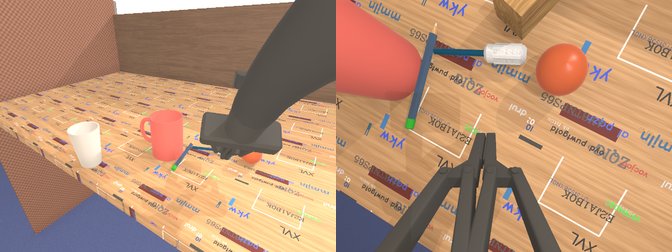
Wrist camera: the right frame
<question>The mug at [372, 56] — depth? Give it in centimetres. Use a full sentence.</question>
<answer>From the viewpoint of this photo, the mug at [372, 56] is 13.3 centimetres away.</answer>
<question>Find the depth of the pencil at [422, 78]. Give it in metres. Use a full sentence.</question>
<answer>From the lens, the pencil at [422, 78] is about 0.186 metres away.</answer>
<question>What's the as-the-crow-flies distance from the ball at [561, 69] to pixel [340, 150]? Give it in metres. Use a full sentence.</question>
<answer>Measured in 3D, the distance from the ball at [561, 69] to pixel [340, 150] is 0.279 metres.</answer>
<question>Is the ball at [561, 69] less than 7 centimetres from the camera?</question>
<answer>No</answer>
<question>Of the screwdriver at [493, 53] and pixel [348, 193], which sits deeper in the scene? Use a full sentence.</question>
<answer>Of the screwdriver at [493, 53] and pixel [348, 193], the one farther from the camera is pixel [348, 193].</answer>
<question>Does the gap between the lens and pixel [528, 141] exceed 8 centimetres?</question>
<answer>Yes</answer>
